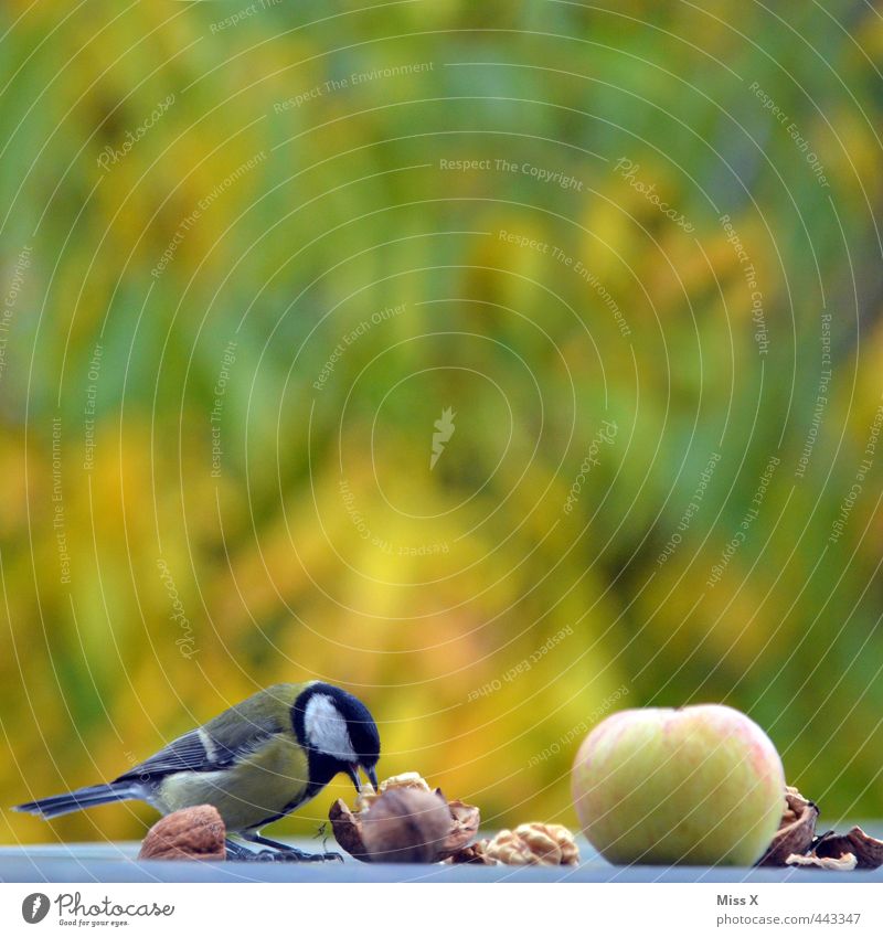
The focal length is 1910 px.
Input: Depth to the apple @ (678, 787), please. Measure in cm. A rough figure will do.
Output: I'd estimate 67 centimetres.
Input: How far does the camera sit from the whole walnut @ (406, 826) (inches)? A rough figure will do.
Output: About 26 inches from the camera.
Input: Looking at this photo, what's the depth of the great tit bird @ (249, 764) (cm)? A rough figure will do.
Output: Estimated at 69 centimetres.
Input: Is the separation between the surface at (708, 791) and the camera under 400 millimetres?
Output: No.
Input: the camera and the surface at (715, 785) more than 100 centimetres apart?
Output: No.
